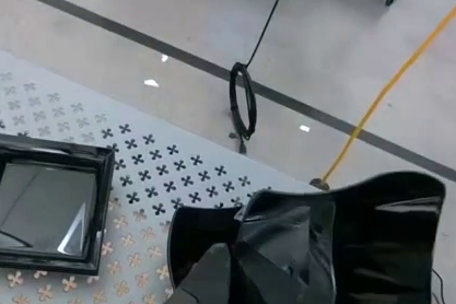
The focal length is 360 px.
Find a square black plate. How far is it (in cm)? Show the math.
Location: (28, 224)
Edge pixels: (19, 267), (37, 138)
Apparent size = √((37 - 19)² + (267 - 138)²) = 130 px
True size ≈ 6.3 cm
Depth = focal length · true size / apparent size = 360 · 6.3 / 130 = 17.4 cm
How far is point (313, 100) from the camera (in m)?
1.694
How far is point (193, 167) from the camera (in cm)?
21.4
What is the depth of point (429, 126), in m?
1.787
